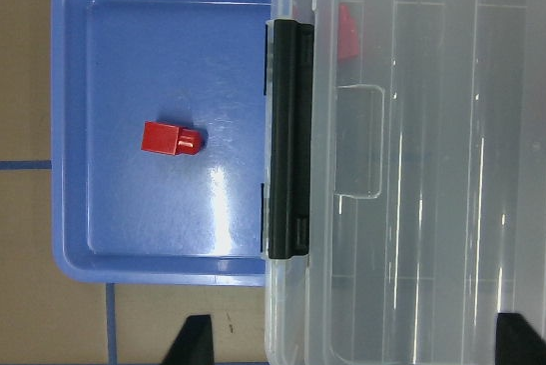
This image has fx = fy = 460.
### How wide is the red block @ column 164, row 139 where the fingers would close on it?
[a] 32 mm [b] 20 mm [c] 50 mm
a

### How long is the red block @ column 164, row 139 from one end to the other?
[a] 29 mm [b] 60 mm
b

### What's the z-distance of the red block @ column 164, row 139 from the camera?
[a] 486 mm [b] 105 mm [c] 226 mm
a

